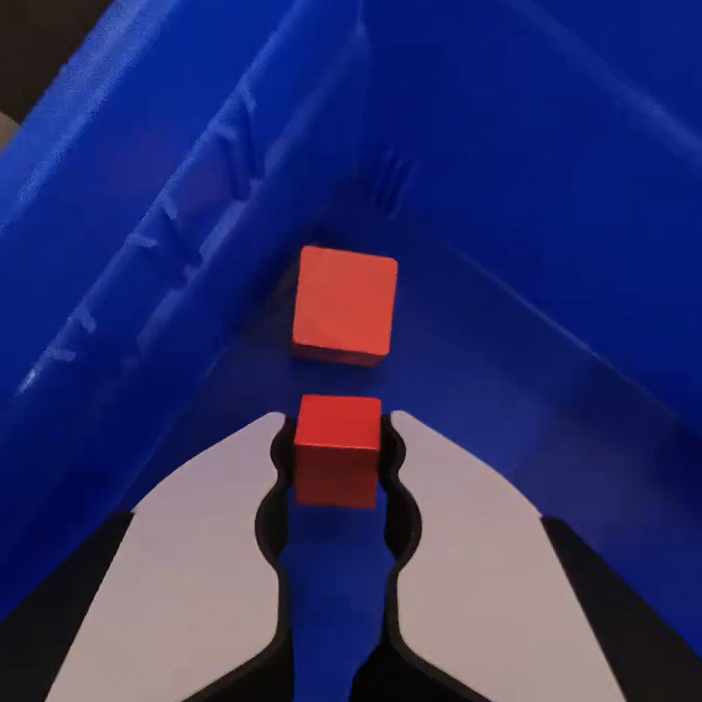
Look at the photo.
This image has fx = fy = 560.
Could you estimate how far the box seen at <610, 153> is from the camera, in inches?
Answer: About 4.8 inches.
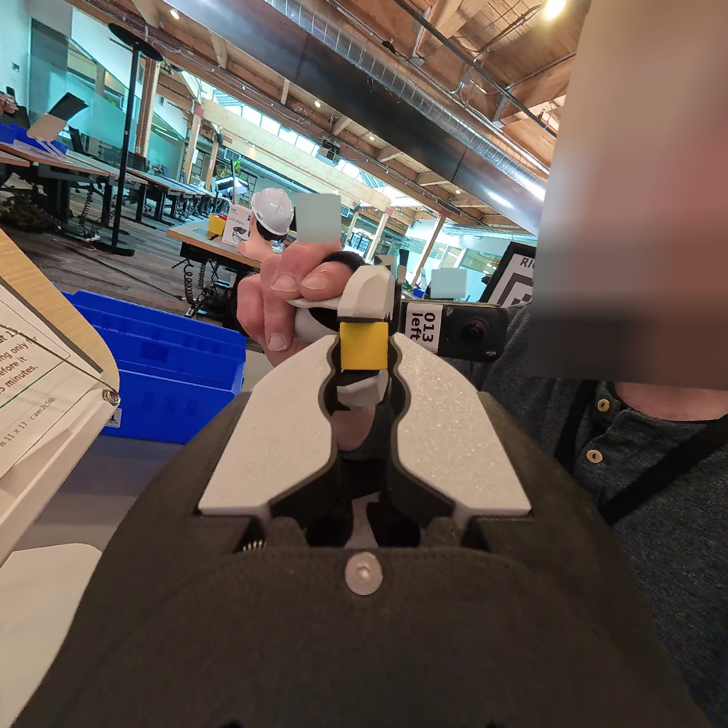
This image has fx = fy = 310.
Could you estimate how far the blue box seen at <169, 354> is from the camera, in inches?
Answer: About 20.9 inches.
